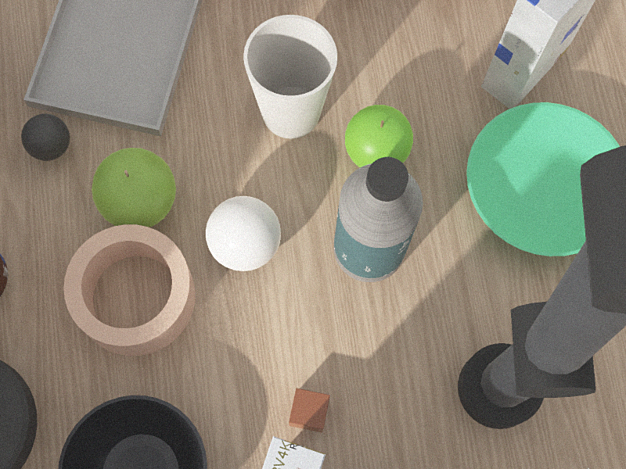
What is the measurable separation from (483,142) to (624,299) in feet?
1.670

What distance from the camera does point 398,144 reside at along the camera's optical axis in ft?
2.768

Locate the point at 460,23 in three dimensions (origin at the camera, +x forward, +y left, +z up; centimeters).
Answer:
(93.6, -14.4, 20.6)

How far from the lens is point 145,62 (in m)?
0.915

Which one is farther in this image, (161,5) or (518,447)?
(161,5)

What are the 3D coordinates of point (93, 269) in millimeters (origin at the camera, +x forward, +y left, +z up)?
(830, 190, -30)

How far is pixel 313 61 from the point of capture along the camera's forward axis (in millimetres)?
857

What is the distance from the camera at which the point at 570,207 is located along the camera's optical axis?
0.878m

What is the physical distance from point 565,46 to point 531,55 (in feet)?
0.334

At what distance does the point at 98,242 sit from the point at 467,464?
36.5cm

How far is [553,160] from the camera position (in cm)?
89.2

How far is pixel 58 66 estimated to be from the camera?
2.993ft

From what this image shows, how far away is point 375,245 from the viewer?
0.747 meters

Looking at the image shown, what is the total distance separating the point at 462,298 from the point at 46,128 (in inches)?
15.75

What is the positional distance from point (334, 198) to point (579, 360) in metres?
0.356

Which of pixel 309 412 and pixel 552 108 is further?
pixel 552 108

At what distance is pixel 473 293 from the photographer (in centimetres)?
85.7

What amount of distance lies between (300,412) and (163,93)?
0.329 m

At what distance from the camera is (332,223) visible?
874mm

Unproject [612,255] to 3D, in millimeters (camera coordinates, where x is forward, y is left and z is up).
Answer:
(371, -116, -8)
